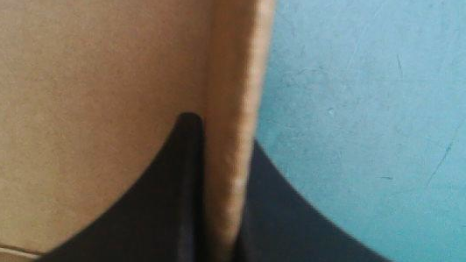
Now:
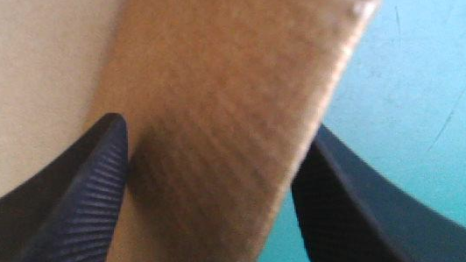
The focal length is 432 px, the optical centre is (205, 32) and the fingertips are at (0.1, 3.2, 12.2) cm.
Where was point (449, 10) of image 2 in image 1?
[441, 60]
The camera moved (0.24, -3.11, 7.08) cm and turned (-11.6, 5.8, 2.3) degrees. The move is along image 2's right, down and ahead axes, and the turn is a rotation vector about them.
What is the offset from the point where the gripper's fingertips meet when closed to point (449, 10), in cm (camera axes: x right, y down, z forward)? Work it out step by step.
Match in image 1: (441, 60)
Lens distortion: small
Without the rotation = (441, 60) rotated by (11.6, -5.8, -2.3) degrees = (388, -35)
Disparity in x = 388 - 449 = -61 px
Pixels from centre = 388 - 205 = 183 px
Depth = (focal length * move right - pixels from centre * move ahead) / disparity = (432 * 0.24 - 183 * 7.08) / (-61) = (103.68 - 1295.64) / (-61) = -1191.96 / (-61) = 19.5 cm
Right of the camera = (x - centre x) * depth / focal length = (449 - 205) * 19.5 / 432 = 11.0 cm
Down from the camera = (y - centre y) * depth / focal length = (10 - 32) * 19.5 / 432 = -1.0 cm
Offset = (right, down, depth) - fingertips = (11.0, -1.0, 19.5) - (0.1, 3.2, 12.2) = (10.9, -4.2, 7.3) cm
Is that point where the fingertips would close? no
